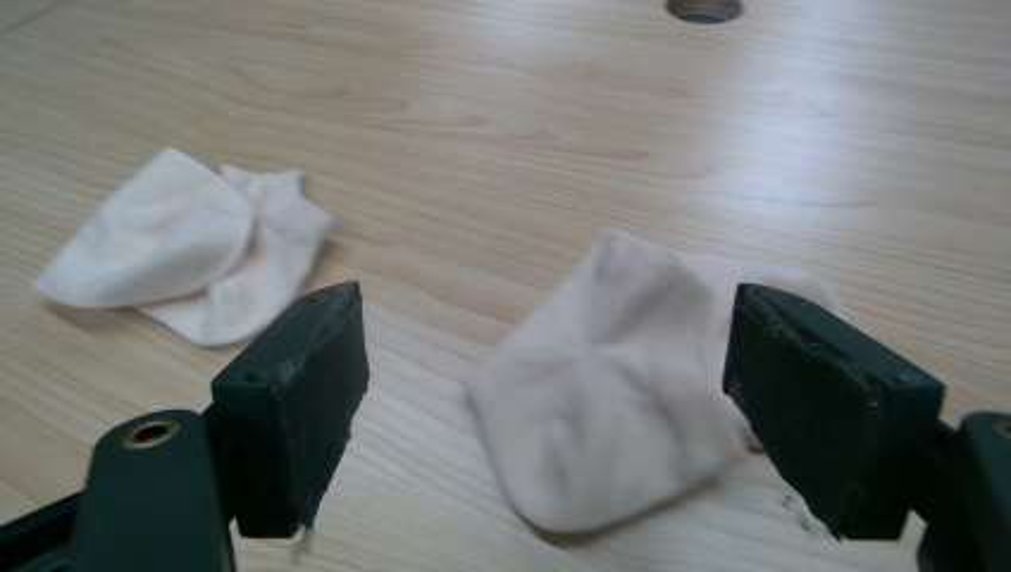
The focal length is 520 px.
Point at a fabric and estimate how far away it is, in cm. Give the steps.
Position in the image: (611, 423)
Edge pixels: (556, 288), (737, 458)
Size in the image = sqrt((737 - 556)**2 + (458 - 288)**2) = 248 px
Actual size ~ 8.1 cm
Distance from the camera = focal length * actual size / size in the image = 520 * 8.1 / 248 = 17.0 cm
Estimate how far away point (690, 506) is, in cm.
15.1
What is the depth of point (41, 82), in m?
0.34
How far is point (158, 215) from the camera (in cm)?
23.9
